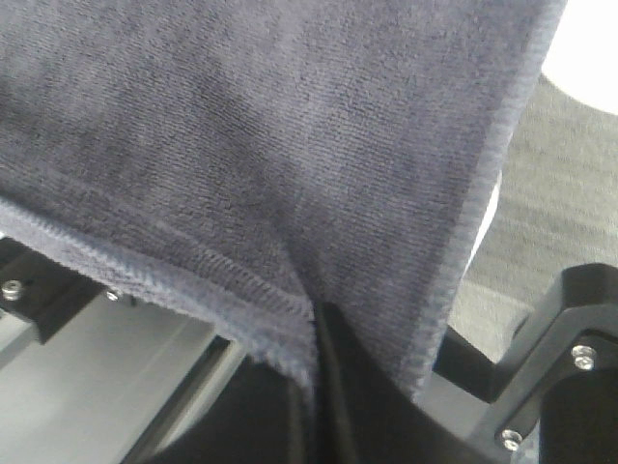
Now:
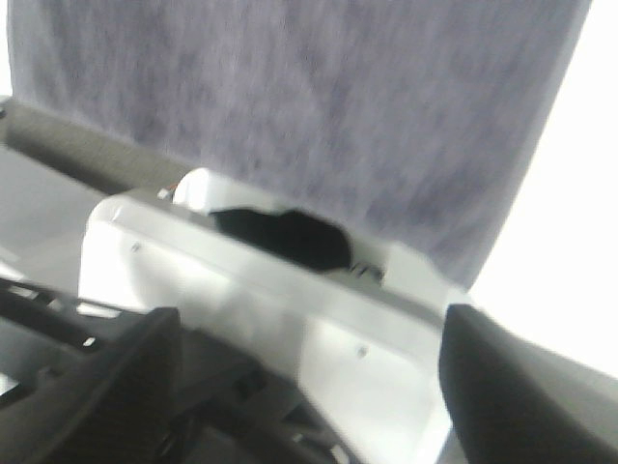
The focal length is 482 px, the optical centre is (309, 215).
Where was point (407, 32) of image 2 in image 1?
out of view
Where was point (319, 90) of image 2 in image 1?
out of view
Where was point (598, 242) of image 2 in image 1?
out of view
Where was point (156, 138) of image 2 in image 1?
out of view
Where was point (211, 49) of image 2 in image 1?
out of view
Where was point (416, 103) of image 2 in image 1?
out of view
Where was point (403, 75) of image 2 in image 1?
out of view
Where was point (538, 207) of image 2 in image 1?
out of view
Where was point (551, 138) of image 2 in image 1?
out of view
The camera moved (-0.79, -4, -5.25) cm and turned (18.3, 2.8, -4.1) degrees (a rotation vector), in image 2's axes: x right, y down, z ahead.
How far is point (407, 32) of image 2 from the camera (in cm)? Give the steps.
Match in image 1: out of view, so can't triangulate
Depth: about 22.1 cm
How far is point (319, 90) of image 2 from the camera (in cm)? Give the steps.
Match in image 1: out of view, so can't triangulate
Depth: about 24.3 cm
